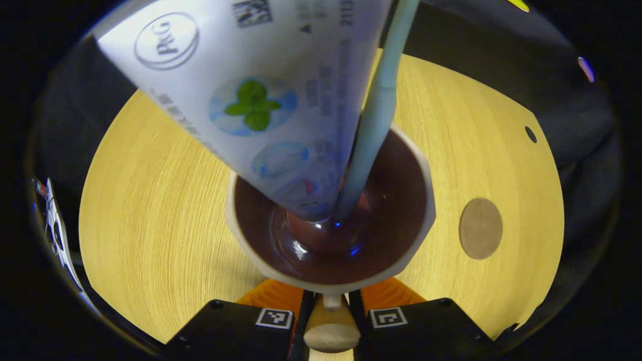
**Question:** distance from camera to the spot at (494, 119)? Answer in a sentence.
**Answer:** It's 32.1 centimetres away.

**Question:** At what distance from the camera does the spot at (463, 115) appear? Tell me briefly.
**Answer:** Maybe 32.0 centimetres.

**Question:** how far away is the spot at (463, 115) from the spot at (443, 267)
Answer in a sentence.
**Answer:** It comes to 34.7 centimetres.

